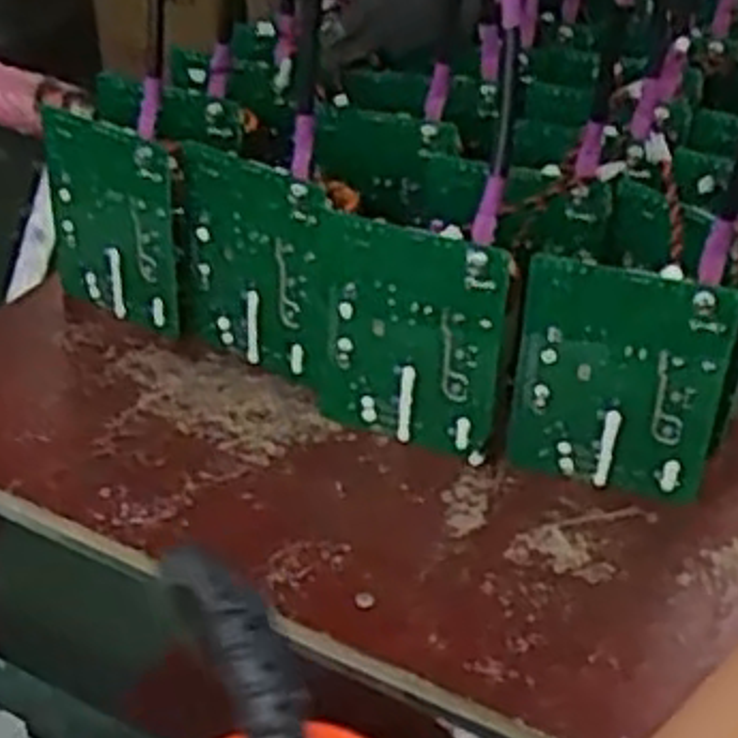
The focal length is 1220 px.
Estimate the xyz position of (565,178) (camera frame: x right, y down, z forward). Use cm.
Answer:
(12.6, -12.1, 80.4)

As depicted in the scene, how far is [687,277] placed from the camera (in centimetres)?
72.6

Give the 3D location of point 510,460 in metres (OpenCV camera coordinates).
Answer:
(0.091, 0.060, 0.790)

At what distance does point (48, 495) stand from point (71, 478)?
20 mm

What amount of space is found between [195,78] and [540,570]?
42.7 centimetres

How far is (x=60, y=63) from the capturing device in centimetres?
269.0

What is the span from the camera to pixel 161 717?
4.398 ft

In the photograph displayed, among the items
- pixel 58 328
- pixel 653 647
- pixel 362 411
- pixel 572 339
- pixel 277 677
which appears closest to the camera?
pixel 277 677

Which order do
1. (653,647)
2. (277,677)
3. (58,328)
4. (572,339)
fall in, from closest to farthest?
(277,677)
(653,647)
(572,339)
(58,328)

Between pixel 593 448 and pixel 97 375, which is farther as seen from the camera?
pixel 97 375

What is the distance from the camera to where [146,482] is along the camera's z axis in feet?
2.535

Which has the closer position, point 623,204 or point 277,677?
point 277,677

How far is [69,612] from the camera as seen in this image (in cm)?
152.4

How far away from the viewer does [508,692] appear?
0.635 m

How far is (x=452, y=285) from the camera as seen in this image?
2.446 feet

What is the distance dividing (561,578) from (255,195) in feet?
1.034

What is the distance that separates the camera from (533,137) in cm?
86.2

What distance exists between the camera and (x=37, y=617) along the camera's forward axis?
1509 mm

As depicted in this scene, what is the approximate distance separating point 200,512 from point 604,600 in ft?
0.815

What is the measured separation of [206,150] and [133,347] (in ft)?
0.503

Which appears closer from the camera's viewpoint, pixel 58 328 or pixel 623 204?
pixel 623 204

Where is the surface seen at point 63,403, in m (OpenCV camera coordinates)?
(-0.208, 0.024, 0.834)

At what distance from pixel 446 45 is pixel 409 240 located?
0.308m
